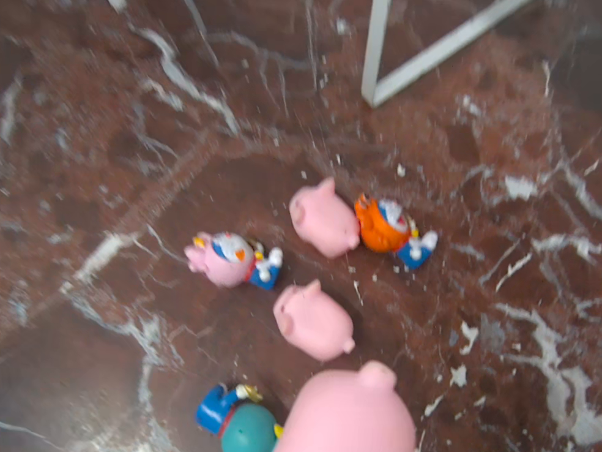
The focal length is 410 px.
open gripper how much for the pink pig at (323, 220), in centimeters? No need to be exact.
3 centimeters
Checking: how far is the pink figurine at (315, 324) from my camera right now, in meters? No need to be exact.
0.22 meters
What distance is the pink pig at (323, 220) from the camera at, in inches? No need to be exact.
9 inches
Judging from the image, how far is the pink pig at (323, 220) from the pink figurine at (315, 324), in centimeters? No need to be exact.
6 centimeters
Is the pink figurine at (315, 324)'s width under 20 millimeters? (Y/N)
N
